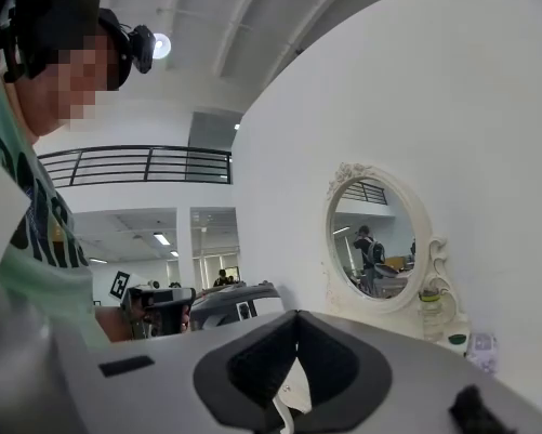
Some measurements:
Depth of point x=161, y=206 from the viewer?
~253.4 cm
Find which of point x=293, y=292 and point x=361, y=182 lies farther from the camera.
Point x=293, y=292
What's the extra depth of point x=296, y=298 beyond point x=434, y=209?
~76.2 cm
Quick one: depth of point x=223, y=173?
~337.8 cm
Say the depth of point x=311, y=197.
~100.3 cm
